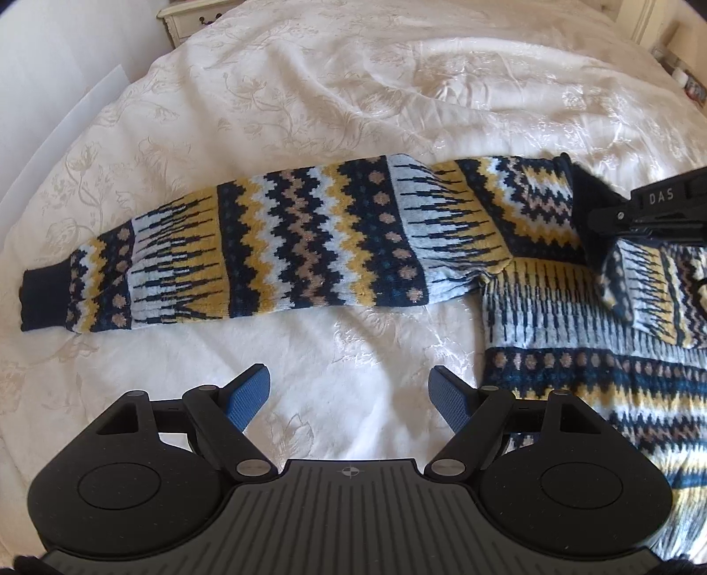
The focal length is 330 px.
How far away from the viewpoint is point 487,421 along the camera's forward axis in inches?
3.02

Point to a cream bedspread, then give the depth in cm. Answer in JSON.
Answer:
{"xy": [309, 89], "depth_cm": 33.6}

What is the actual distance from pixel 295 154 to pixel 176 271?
0.536 ft

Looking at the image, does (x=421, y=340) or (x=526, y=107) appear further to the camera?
(x=526, y=107)

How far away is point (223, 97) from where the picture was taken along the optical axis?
1.107 feet

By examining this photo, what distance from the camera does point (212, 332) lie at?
22.2cm

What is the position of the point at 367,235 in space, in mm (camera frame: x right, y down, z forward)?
(13, -43, 246)

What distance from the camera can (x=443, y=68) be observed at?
384mm

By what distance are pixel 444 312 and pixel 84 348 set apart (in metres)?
0.290

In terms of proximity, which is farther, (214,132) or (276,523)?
(214,132)

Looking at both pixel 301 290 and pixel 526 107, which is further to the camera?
pixel 526 107

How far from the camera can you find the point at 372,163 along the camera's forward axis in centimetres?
25.4

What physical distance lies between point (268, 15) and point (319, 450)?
28.66 inches

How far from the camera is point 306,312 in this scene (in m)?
0.230

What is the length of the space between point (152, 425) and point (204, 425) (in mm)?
15

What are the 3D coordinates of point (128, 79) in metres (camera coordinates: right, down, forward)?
(-0.932, -0.893, 0.917)

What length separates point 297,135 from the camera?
0.316 m

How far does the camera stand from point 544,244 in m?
0.260
